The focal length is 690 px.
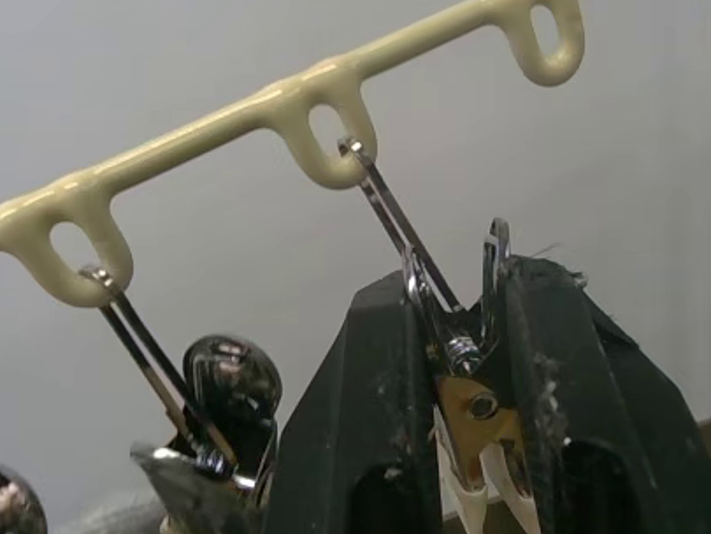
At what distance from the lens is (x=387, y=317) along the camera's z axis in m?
0.09

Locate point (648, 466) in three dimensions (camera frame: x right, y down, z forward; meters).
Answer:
(0.027, 0.018, 0.062)

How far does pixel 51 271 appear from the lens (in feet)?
0.39

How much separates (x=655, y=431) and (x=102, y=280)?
94 mm

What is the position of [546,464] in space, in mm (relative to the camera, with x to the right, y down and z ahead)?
(18, 19, 65)

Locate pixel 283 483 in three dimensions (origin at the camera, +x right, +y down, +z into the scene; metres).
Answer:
(-0.007, 0.021, 0.069)

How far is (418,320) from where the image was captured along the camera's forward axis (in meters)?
0.09

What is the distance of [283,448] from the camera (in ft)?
0.24

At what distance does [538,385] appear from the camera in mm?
70

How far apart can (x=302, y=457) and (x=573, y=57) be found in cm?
10.6

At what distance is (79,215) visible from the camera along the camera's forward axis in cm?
11.3

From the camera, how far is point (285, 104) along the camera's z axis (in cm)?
11.6

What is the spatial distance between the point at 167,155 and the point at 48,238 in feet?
0.08

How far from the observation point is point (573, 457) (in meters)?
0.06

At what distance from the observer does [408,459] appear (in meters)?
0.07
